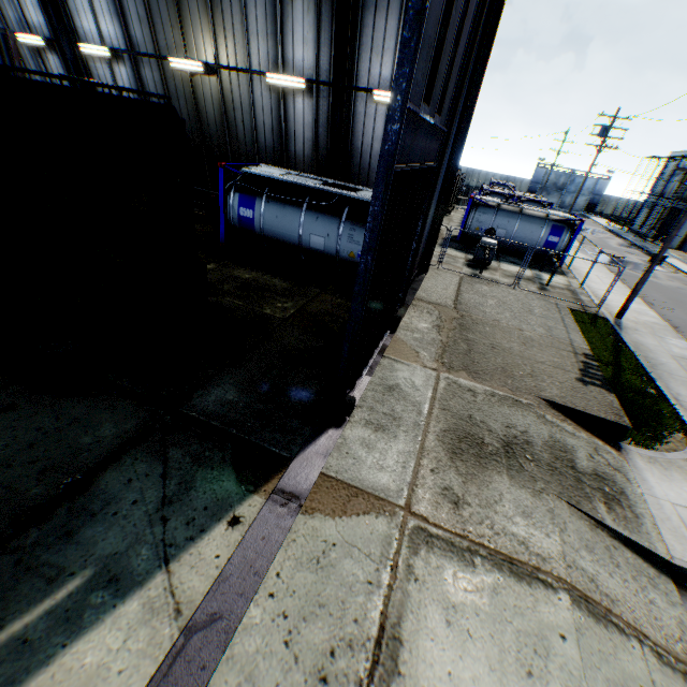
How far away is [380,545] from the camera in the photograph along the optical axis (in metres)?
4.70

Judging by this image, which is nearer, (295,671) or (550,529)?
(295,671)

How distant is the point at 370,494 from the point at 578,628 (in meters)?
2.95

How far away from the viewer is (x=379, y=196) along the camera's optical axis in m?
4.53

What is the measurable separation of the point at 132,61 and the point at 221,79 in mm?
4429

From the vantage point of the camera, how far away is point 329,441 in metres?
6.05

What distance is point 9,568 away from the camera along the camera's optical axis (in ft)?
12.5

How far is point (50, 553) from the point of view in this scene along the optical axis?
4008mm

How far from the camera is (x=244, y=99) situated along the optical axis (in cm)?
1401

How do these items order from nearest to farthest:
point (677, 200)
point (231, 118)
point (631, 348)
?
point (631, 348)
point (231, 118)
point (677, 200)

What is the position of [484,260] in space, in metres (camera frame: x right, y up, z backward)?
(7.33, 4.32, -17.84)

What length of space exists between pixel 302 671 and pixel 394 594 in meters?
1.30

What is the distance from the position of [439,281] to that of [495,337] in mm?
4505

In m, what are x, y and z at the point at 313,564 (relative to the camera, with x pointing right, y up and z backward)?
(-0.38, -2.80, -4.37)

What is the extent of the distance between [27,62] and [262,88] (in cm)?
1324

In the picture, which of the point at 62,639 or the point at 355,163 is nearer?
the point at 62,639

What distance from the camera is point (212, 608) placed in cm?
377

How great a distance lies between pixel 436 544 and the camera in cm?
484

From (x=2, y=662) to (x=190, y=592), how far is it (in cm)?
161

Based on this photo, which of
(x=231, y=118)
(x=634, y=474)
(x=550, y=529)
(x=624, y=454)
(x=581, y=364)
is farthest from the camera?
(x=231, y=118)

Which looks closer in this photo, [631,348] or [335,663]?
[335,663]

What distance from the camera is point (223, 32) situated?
41.9 ft

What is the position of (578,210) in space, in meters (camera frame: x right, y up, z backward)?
(40.80, 23.06, -59.75)
